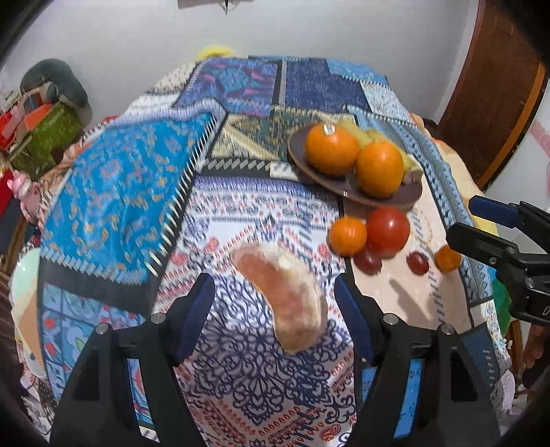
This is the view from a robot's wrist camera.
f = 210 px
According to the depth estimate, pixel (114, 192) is 188 mm from the camera.
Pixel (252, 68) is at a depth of 422 mm.
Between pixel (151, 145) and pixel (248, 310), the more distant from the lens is pixel (151, 145).
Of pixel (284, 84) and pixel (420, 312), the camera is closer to pixel (420, 312).
